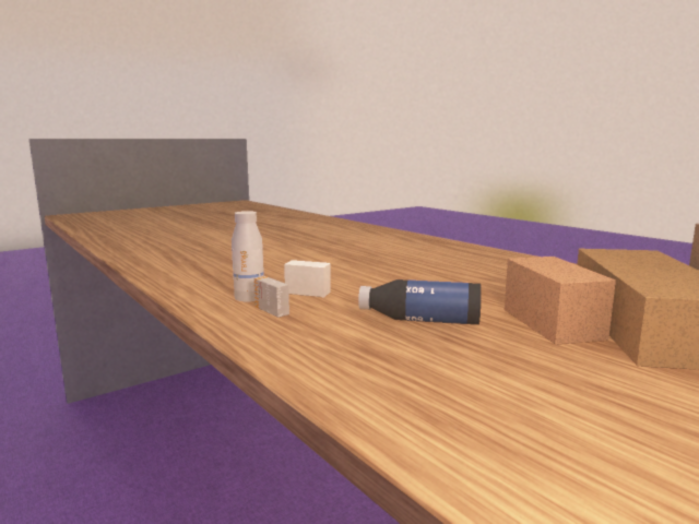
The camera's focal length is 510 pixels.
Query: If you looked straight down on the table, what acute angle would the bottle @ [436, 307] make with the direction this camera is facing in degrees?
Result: 79
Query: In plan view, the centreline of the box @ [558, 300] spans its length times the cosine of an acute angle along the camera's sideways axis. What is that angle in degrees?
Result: 80
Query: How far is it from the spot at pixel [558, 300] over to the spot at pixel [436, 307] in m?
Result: 0.14
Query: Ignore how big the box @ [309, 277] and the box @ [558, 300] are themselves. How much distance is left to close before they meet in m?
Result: 0.25
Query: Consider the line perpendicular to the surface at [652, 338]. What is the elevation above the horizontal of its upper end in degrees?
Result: 0
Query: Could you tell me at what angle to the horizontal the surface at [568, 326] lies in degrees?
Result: 90
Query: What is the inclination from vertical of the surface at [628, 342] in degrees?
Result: 0
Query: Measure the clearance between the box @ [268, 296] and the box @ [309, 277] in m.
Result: 0.06
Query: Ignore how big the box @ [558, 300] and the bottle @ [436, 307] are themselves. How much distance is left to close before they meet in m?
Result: 0.05
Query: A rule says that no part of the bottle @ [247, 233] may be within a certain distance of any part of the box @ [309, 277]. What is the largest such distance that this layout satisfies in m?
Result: 0.03
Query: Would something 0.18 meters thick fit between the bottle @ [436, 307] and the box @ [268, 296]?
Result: no
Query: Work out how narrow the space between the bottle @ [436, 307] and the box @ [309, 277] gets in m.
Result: 0.09
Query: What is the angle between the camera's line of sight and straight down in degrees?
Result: 77
